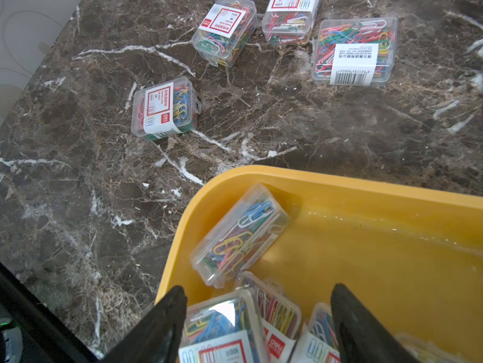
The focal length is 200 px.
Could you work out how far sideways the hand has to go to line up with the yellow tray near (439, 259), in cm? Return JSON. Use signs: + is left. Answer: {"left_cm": -13}
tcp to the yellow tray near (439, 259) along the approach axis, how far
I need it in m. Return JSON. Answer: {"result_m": 0.05}
